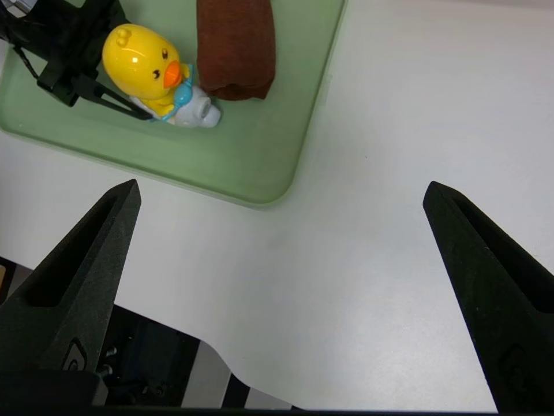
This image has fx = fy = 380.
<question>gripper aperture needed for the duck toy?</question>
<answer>53 millimetres</answer>
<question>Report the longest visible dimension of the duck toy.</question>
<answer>120 millimetres</answer>
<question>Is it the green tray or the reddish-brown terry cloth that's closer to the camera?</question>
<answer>the reddish-brown terry cloth</answer>
